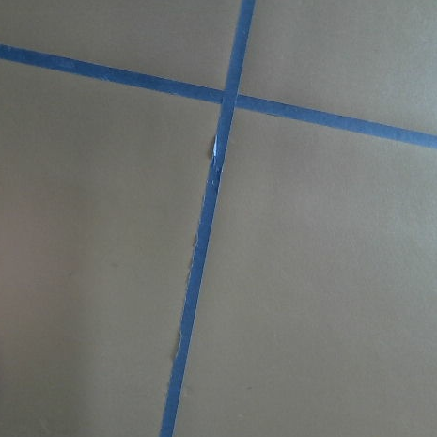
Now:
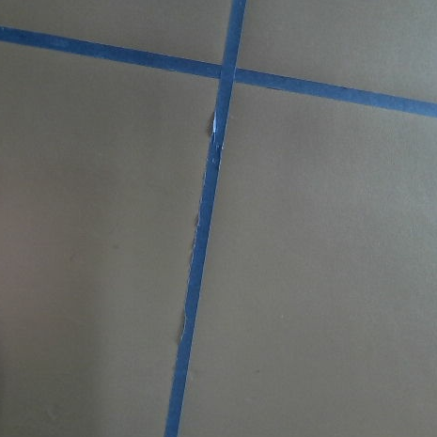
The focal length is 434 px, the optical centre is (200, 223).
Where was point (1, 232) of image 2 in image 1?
[1, 248]
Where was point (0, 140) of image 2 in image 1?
[3, 157]
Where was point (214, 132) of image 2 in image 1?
[214, 156]
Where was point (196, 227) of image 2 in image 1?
[195, 248]
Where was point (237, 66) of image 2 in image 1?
[238, 92]
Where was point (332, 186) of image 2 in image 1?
[326, 210]
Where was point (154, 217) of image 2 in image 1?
[153, 237]
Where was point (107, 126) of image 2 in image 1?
[110, 146]
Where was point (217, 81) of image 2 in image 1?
[219, 106]
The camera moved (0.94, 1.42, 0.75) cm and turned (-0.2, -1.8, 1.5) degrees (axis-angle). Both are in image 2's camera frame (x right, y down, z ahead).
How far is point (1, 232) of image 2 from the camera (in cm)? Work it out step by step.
Match in image 1: (1, 248)
Lens distortion: small
Corrected for the turn = (1, 248) rotated by (0.2, 1.8, -1.5) degrees = (18, 251)
Parallax in y = 251 − 232 = 19 px
Pixels from centre = 251 − 223 = 28 px
Depth = (focal length × move down − pixels from centre × move ahead) ÷ parallax = (434 × 1.42 − 28 × 0.75) ÷ 19 = (616.28 − 21) ÷ 19 = 595.28 ÷ 19 = 31.3 cm
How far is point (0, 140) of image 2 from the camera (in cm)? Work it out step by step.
Match in image 1: (3, 157)
Lens distortion: small
Corrected for the turn = (3, 157) rotated by (0.2, 1.8, -1.5) degrees = (17, 161)
Parallax in y = 161 − 140 = 21 px
Pixels from centre = 161 − 223 = -62 px
Depth = (focal length × move down − pixels from centre × move ahead) ÷ parallax = (434 × 1.42 − (-62) × 0.75) ÷ 21 = (616.28 − (-46.5)) ÷ 21 = 662.78 ÷ 21 = 31.6 cm
